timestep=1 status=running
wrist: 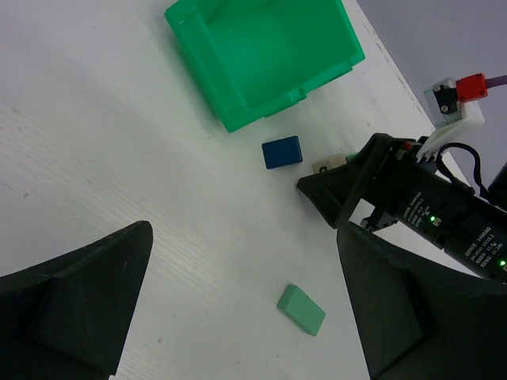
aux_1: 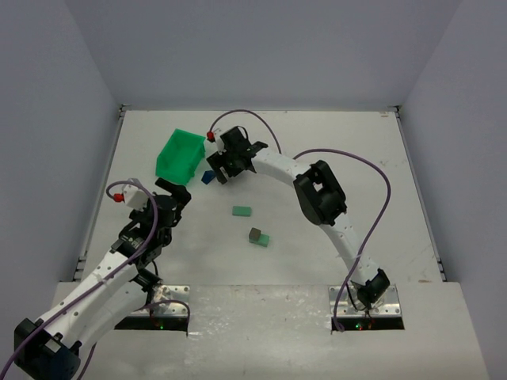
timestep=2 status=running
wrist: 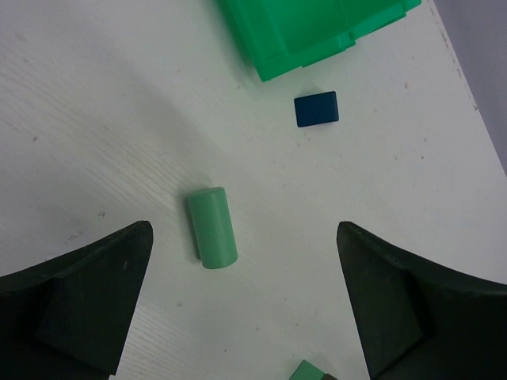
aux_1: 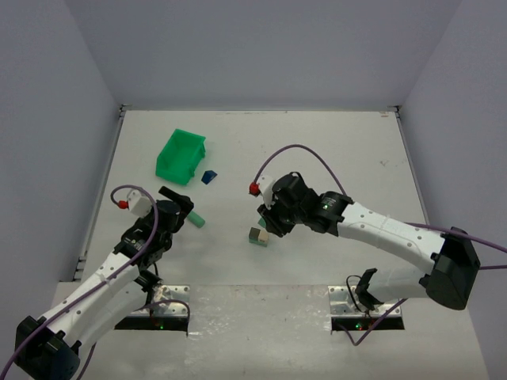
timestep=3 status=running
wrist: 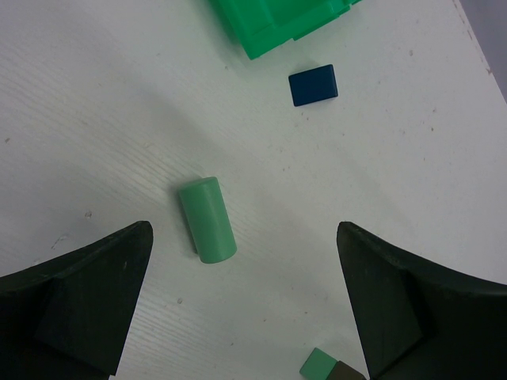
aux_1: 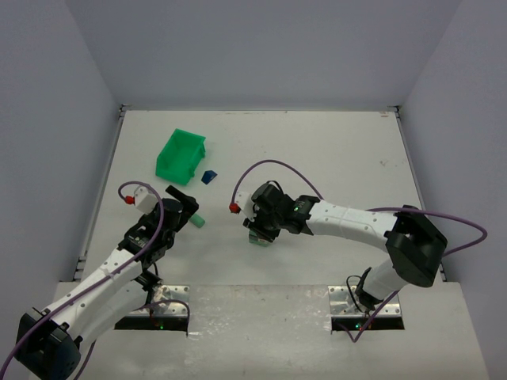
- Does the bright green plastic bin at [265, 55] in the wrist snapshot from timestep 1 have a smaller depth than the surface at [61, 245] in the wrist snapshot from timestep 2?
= no
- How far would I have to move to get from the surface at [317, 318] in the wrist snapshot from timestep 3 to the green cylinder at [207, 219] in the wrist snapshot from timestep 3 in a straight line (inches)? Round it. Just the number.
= 7
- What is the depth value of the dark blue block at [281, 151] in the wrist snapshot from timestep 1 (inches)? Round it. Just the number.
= 13
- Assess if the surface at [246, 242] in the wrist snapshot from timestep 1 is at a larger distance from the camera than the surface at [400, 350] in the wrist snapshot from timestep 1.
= yes
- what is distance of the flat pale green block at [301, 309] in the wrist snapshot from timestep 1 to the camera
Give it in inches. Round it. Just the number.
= 13
